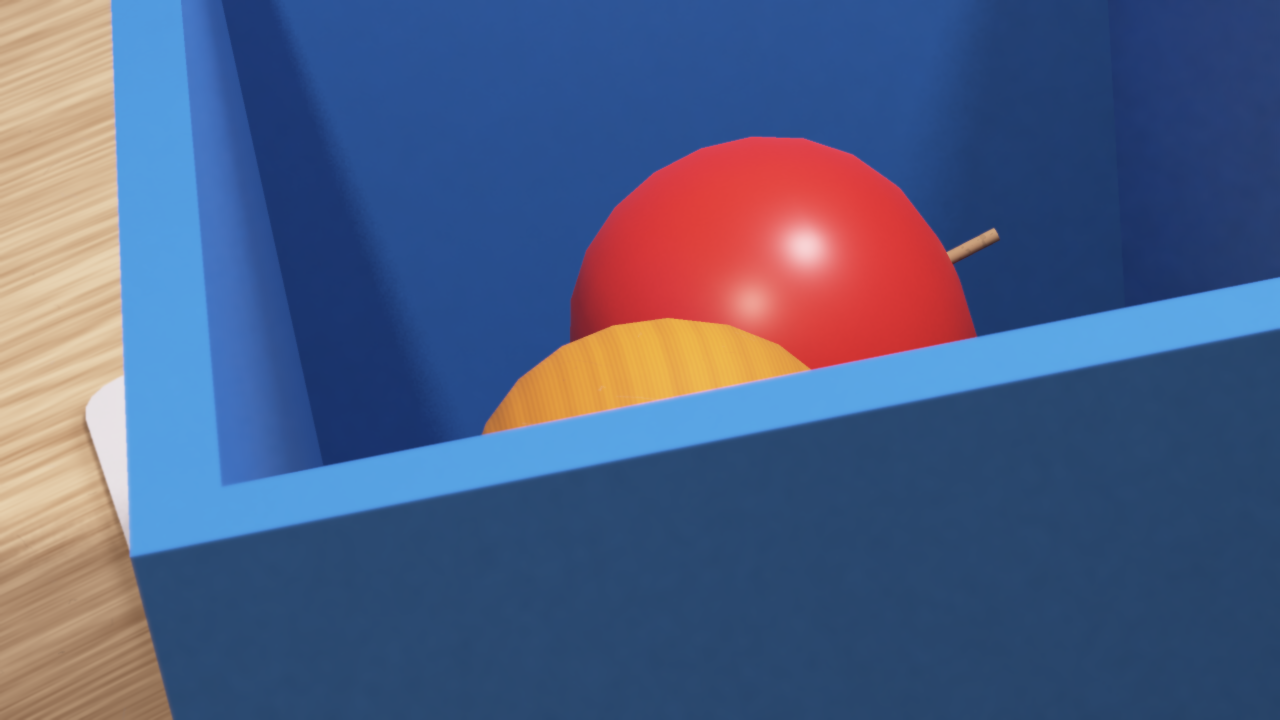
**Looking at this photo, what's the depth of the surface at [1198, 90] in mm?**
587 mm.

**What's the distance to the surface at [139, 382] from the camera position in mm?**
362 mm.

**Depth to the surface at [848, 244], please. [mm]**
532 mm.

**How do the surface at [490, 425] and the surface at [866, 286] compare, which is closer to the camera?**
The surface at [490, 425].

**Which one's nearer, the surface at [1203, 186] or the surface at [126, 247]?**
The surface at [126, 247].

